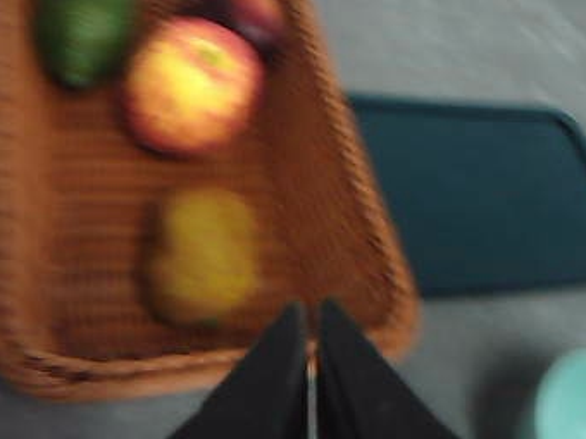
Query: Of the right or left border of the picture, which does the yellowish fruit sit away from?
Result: Right.
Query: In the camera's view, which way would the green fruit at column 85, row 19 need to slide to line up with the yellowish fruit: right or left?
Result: Right.
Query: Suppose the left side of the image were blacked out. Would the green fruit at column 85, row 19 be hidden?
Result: Yes.
